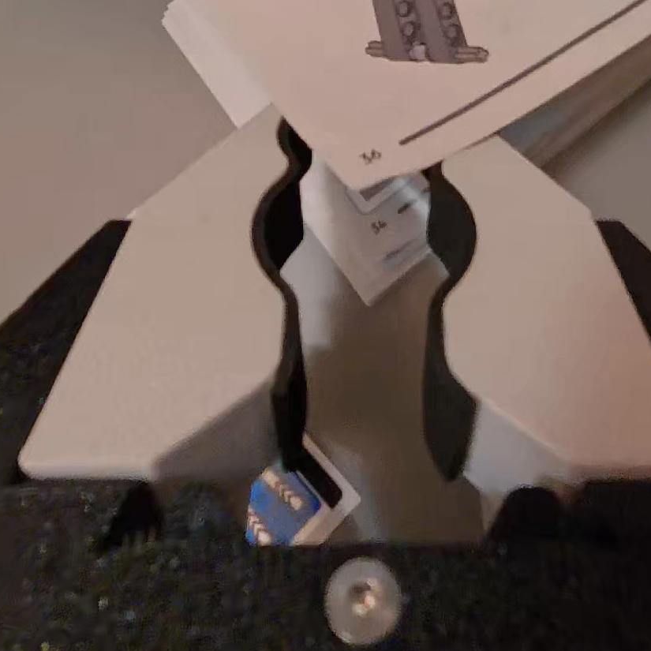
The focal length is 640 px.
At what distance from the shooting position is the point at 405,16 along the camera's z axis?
0.11 metres

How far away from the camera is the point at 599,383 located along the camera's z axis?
0.07m

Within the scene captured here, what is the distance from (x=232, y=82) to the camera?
0.557 feet

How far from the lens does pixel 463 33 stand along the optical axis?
0.11m

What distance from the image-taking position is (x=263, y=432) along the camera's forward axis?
0.248 ft

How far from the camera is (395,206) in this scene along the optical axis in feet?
0.52

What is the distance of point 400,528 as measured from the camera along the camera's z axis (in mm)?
158

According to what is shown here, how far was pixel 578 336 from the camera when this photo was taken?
0.08m
